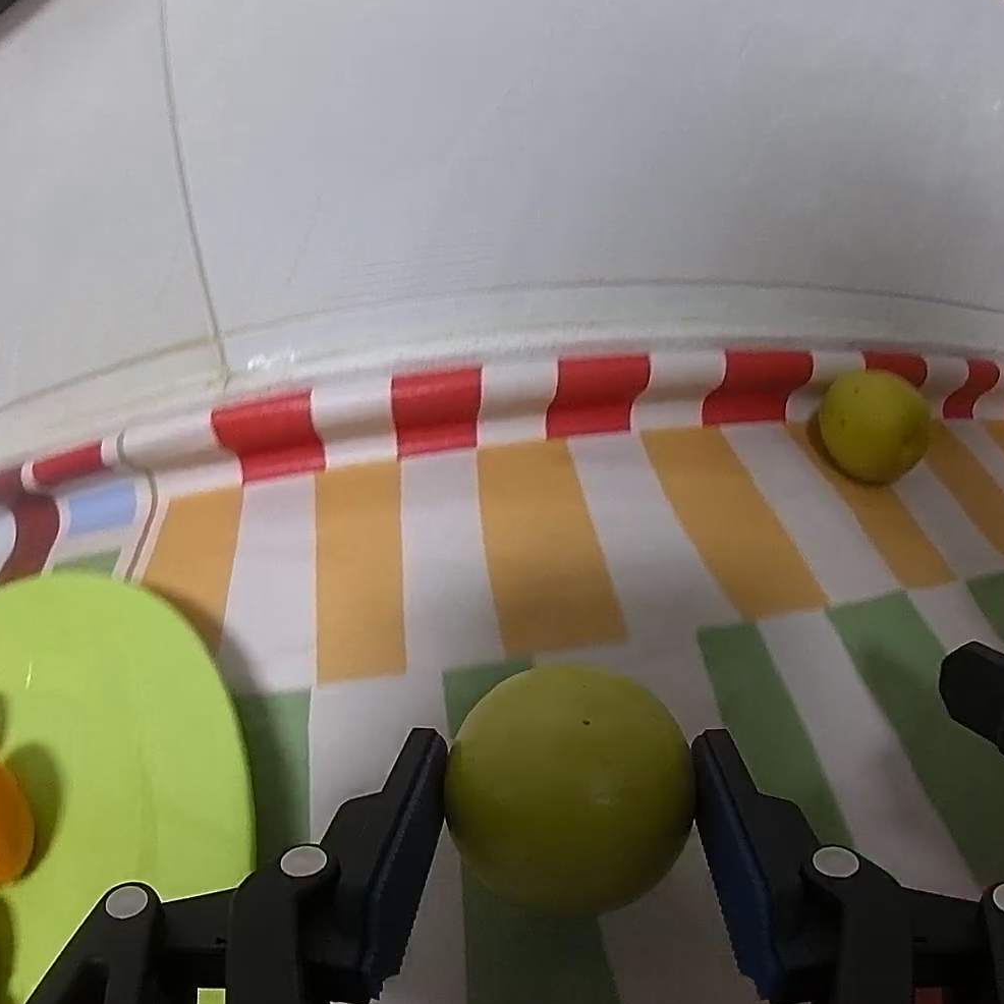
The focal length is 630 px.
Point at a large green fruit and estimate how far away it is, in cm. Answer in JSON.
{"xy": [566, 776], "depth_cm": 9.4}
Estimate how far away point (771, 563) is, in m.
0.21
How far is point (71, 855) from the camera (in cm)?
12.4
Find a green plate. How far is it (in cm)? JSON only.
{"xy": [108, 703], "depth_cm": 15.4}
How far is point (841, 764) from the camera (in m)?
0.16
